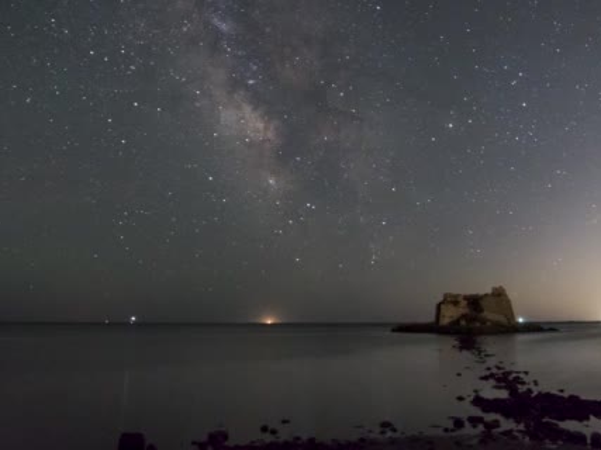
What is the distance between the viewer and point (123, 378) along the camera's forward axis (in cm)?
4488

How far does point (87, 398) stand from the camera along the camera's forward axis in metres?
34.3

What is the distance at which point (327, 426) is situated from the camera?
74.6ft

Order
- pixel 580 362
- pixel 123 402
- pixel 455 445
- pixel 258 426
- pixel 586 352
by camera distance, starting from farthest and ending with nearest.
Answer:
pixel 586 352 > pixel 580 362 > pixel 123 402 > pixel 258 426 > pixel 455 445

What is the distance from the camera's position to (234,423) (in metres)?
24.3

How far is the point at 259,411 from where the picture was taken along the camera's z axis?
89.8ft

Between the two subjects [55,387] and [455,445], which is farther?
[55,387]

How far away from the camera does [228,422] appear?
81.0ft

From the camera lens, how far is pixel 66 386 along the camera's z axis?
41.1 meters

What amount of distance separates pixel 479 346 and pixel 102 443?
62226 mm

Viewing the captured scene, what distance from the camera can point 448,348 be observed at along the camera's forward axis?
231 ft

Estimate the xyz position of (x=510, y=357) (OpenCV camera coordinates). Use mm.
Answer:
(22001, 14004, 53693)

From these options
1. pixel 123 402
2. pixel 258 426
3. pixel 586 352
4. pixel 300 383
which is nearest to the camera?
pixel 258 426

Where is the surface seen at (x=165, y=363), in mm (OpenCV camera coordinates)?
(-14795, 15373, 59297)

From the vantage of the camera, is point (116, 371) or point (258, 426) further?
point (116, 371)

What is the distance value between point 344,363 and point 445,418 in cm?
3203

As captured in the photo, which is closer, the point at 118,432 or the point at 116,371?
the point at 118,432

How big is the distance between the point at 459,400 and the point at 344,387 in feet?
31.8

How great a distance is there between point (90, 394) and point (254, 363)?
2293 cm

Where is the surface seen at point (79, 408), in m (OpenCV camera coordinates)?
(-12.27, 10.30, 30.36)

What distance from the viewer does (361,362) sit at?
54976 mm

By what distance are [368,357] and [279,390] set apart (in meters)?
27.7

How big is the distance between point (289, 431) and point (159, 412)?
8892 mm
